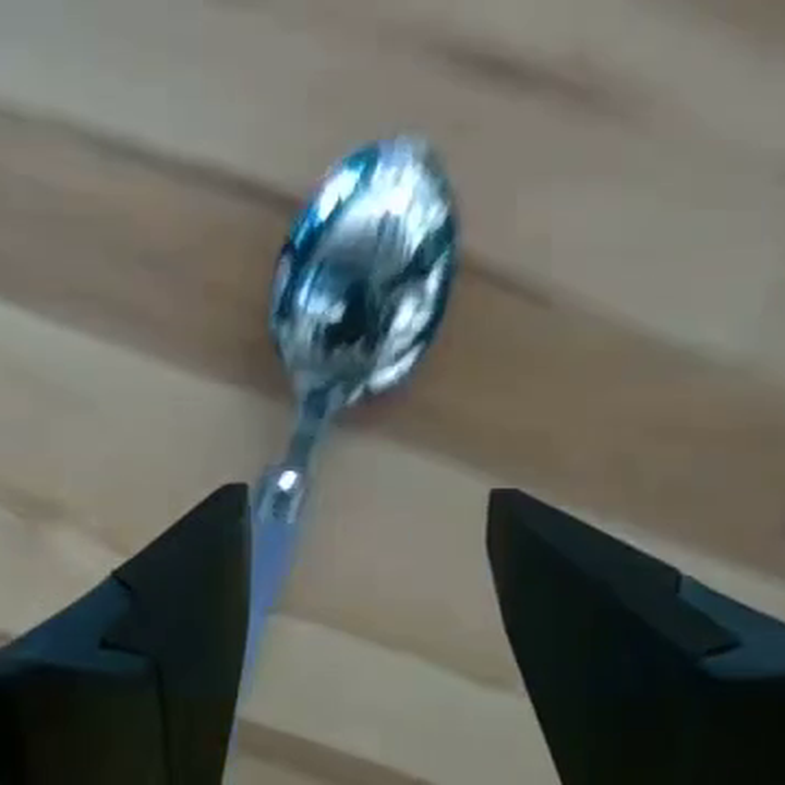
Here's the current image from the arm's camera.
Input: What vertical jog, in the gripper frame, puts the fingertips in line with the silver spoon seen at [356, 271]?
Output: up by 0.030 m
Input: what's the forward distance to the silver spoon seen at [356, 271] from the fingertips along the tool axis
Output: 0.038 m
